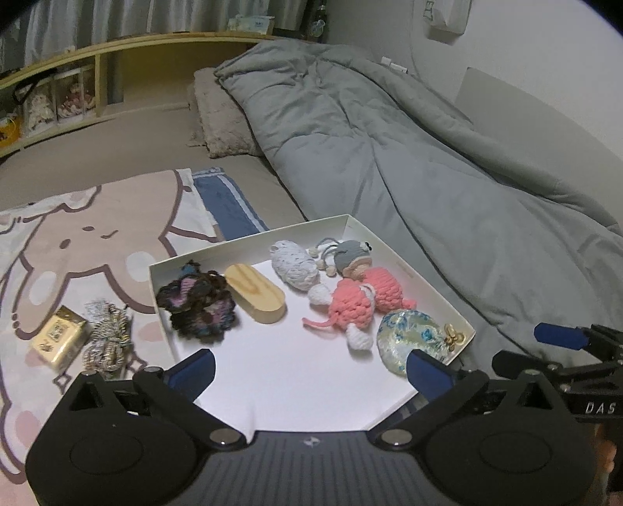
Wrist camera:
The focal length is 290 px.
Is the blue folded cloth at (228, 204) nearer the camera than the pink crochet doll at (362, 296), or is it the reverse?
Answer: The pink crochet doll.
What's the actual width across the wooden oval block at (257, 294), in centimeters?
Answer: 4.8 centimeters.
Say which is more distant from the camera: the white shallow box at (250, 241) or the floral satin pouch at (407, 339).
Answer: The white shallow box.
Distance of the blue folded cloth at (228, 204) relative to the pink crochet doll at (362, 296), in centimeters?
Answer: 30.3 centimeters.
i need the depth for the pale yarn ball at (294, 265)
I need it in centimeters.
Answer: 36.7 centimeters.
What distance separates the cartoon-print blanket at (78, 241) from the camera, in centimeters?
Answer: 35.9 centimeters.
